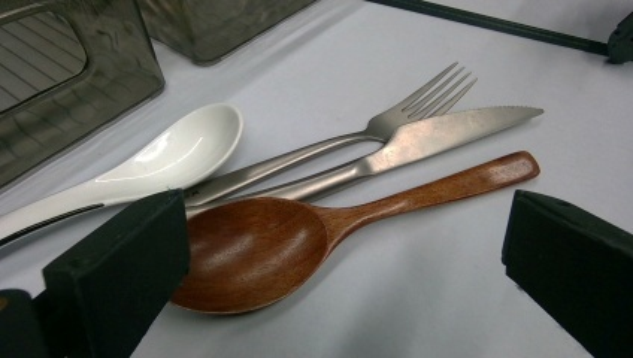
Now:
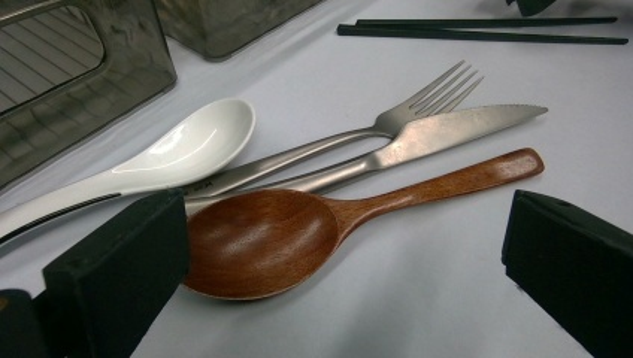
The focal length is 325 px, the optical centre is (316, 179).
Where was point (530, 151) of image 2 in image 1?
[526, 154]
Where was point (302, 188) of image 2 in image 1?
[290, 196]
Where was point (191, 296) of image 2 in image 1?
[176, 311]
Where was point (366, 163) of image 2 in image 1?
[357, 169]
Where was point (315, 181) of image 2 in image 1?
[304, 188]
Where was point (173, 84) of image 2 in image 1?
[161, 89]
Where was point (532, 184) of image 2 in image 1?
[529, 186]
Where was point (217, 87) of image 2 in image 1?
[206, 91]
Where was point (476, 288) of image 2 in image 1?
[471, 297]
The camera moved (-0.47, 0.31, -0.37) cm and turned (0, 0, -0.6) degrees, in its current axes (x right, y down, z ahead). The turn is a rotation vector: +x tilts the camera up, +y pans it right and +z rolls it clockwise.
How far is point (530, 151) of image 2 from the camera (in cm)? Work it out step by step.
Same point in image 1: (526, 154)
Lens distortion: small
With the camera's turn undone = (526, 154) rotated by (0, 0, 0.6) degrees = (526, 156)
Disparity in y = 156 - 151 = 5 px, too small to triangulate
Depth ≈ 17.2 cm
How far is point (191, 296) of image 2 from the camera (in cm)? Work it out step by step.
Same point in image 1: (176, 311)
Lens distortion: small
With the camera's turn undone = (176, 311) rotated by (0, 0, 0.6) degrees = (175, 310)
Disparity in x = 175 - 191 = -16 px
Pixels from centre = 175 - 316 = -141 px
Depth = (focal length × move right - pixels from centre × move ahead) / disparity = (325 × (-0.47) - (-141) × (-0.37)) / (-16) = (-152.75 - 52.17) / (-16) = -204.92 / (-16) = 12.8 cm
